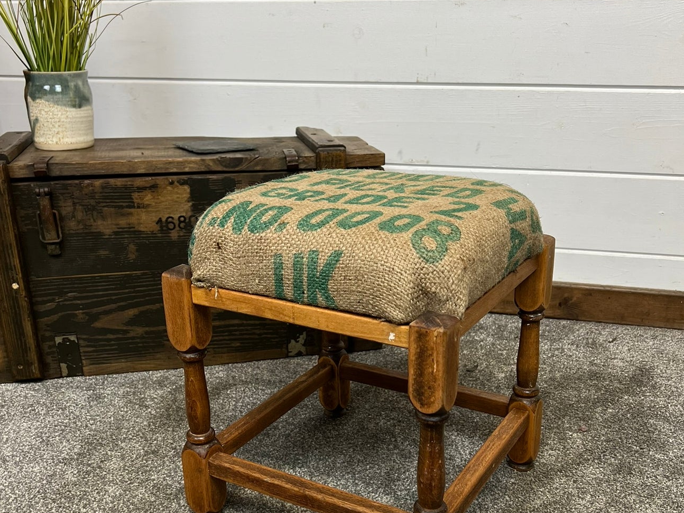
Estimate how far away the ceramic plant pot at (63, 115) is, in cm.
140.4
